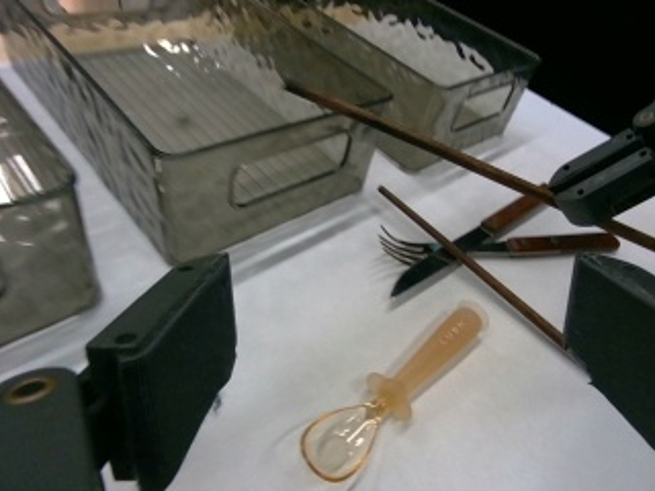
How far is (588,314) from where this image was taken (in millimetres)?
84

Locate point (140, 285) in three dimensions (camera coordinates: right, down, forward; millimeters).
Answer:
(-97, 21, 241)

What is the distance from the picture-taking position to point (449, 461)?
0.20 meters

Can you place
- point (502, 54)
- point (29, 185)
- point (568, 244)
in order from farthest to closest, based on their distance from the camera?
point (502, 54), point (568, 244), point (29, 185)

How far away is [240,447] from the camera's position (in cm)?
19.2

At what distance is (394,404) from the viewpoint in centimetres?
20.6

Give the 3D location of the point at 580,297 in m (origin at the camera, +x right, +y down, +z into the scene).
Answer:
(0.052, 0.011, 0.086)

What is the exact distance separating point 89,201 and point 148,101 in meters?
0.12

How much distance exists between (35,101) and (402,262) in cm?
28.7

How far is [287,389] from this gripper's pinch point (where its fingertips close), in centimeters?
12.3

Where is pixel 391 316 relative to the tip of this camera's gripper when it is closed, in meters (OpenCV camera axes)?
(0.018, 0.033, 0.141)

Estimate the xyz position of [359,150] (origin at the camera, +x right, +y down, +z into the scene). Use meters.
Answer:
(0.021, -0.062, 0.288)

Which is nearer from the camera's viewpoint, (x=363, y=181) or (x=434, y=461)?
(x=434, y=461)

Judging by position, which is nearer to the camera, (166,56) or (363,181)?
(363,181)

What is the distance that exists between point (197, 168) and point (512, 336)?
19.7cm

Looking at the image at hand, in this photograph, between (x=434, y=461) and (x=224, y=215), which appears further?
(x=224, y=215)

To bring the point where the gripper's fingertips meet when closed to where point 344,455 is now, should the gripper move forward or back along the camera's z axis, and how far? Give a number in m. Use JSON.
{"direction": "forward", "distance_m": 0.083}

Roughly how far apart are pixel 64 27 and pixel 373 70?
253 millimetres

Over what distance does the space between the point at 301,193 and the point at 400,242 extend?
0.07m

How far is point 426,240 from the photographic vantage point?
30.2 cm

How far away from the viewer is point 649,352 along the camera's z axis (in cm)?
6.9

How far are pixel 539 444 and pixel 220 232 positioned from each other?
0.654 ft

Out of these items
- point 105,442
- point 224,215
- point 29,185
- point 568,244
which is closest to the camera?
point 105,442

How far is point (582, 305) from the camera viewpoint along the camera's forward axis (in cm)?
8.6

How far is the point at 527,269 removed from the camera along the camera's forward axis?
0.30m

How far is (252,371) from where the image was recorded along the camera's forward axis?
217 mm

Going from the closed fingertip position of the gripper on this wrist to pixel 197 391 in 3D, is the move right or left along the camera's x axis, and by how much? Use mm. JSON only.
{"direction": "left", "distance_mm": 42}
